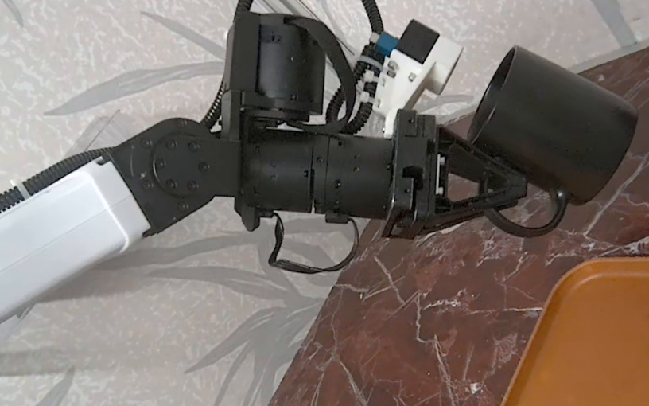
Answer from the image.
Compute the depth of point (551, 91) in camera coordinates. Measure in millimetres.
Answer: 381 mm
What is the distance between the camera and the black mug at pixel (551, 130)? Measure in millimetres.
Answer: 380 mm
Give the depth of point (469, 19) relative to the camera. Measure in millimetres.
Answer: 704 mm
